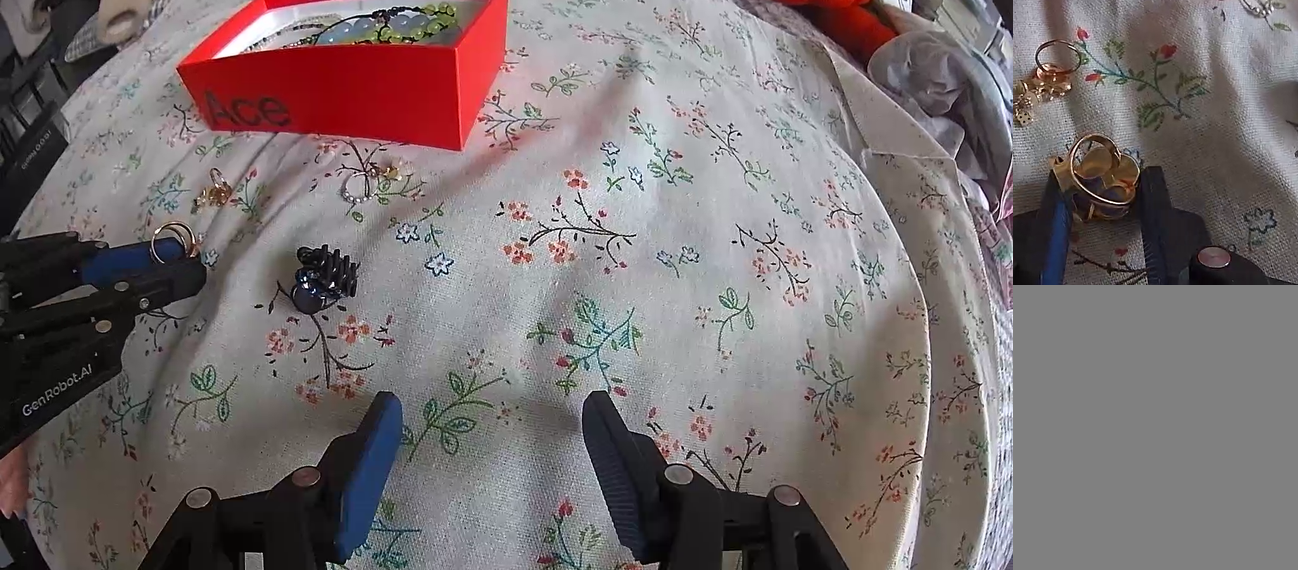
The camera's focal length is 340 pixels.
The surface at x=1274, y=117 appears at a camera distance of 0.136 metres.
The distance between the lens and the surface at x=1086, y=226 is 0.120 metres.
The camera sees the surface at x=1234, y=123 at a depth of 0.132 metres.
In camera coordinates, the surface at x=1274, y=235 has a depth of 0.117 metres.
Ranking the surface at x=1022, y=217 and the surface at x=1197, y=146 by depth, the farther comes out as the surface at x=1197, y=146.
